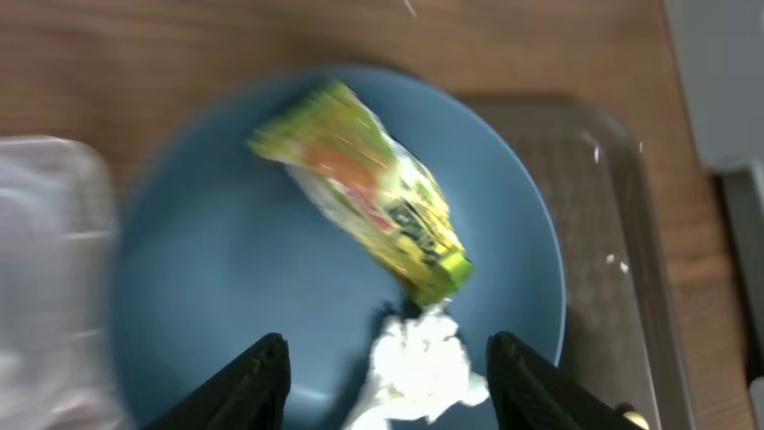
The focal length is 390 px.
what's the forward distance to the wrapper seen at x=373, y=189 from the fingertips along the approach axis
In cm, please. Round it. 12
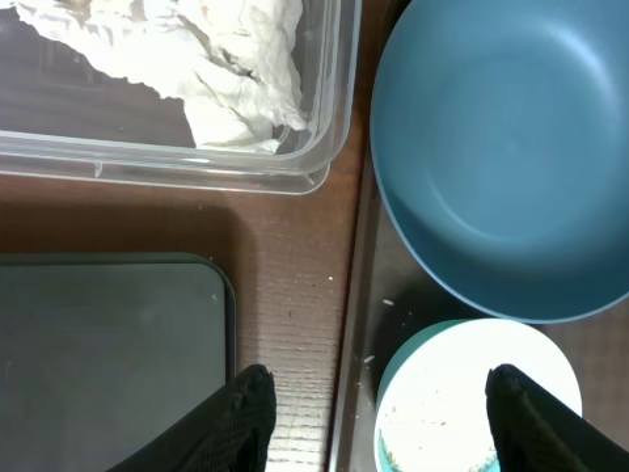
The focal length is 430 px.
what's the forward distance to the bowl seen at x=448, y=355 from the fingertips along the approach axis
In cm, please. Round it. 12
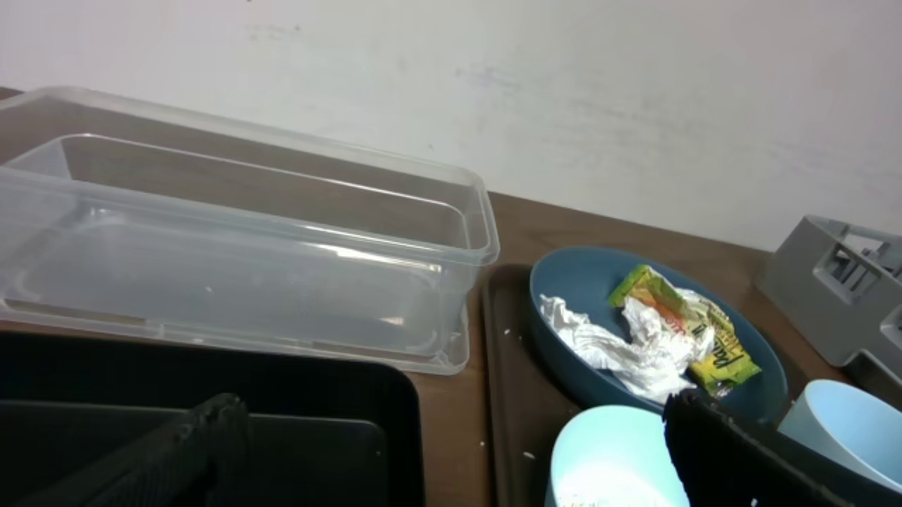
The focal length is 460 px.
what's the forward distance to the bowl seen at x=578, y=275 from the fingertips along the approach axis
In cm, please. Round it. 31
